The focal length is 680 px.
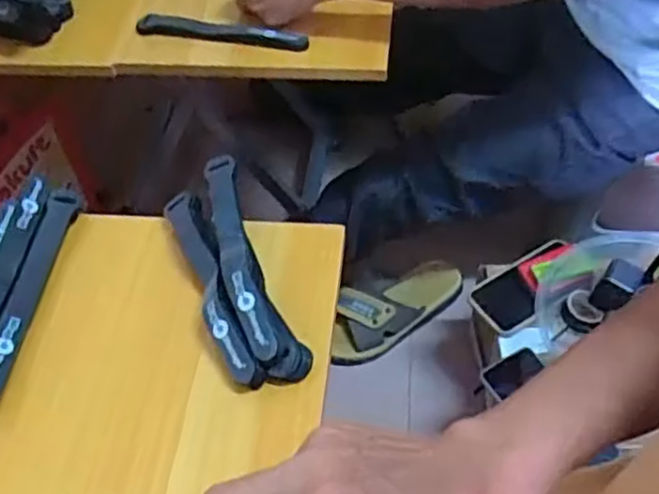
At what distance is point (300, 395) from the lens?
52.4cm

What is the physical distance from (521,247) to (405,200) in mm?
237

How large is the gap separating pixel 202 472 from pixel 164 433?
0.140 ft

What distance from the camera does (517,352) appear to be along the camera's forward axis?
852 millimetres

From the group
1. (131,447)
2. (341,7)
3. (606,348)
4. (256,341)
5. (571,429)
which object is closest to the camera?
(571,429)

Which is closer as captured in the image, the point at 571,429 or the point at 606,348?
the point at 571,429

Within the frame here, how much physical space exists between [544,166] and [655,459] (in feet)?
2.243

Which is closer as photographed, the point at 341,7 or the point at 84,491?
the point at 84,491

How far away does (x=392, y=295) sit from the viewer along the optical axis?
106.3 cm

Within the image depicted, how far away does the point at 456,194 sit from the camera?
3.050 ft

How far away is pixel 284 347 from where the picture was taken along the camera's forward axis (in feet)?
1.554

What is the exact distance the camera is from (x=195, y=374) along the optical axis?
0.535 metres

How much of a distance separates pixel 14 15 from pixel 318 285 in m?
0.427

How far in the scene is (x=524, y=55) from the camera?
1.156 m

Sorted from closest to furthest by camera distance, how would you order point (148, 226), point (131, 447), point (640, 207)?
point (131, 447)
point (148, 226)
point (640, 207)

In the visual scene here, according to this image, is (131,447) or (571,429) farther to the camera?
(131,447)

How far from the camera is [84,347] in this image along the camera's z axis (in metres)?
0.540

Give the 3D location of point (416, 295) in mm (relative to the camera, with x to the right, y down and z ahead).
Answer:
(137, 76, 1077)

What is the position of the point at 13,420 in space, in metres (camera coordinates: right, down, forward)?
(-0.239, 0.131, 0.515)

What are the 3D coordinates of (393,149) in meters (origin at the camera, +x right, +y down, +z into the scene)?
(0.123, -0.186, 1.305)

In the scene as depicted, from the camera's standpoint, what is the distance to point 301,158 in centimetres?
138.6

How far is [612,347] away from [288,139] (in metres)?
1.061

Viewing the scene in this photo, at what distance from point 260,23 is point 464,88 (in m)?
0.571
